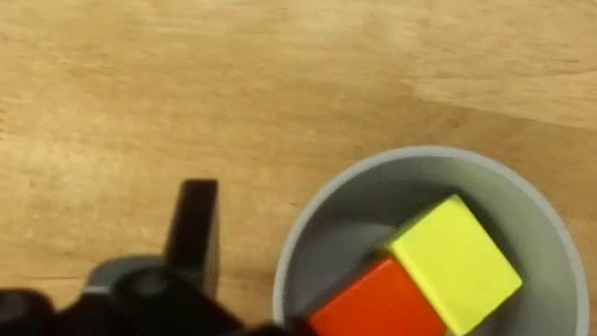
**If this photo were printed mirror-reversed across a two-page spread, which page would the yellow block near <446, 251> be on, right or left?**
left

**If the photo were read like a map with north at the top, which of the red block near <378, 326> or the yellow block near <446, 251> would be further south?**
the red block

